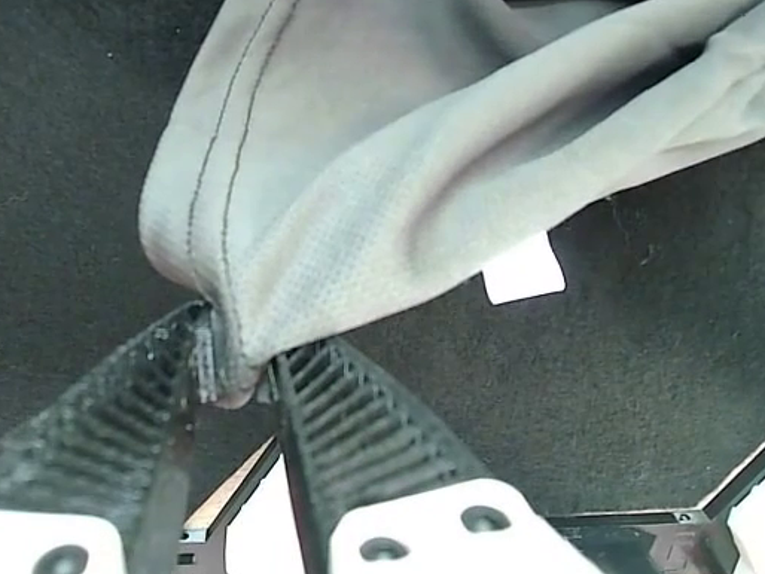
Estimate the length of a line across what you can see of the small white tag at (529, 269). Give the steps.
True span ≈ 2.5 cm
Edge pixels: (485, 284), (557, 260)
Span in pixels = √((557 - 485)² + (284 - 260)²) = 76 px
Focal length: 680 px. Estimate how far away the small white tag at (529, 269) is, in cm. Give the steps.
Distance = focal length × true span / span in pixels = 680 × 2.5 / 76 = 22.4 cm
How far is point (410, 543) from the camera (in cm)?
7.5
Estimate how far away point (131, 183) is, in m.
0.230
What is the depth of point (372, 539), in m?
0.076
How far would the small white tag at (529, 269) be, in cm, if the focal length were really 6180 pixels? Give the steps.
Distance = focal length × true span / span in pixels = 6180 × 2.5 / 76 = 203.3 cm
